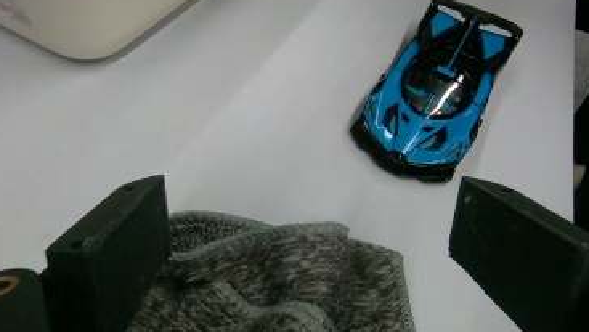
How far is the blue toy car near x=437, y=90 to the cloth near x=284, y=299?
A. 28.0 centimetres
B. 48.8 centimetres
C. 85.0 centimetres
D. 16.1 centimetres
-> D.
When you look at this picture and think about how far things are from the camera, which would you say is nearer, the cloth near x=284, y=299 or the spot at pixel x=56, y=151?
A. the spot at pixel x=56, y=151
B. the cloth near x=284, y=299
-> B.
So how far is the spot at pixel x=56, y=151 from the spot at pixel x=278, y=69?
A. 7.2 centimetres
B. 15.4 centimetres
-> B.
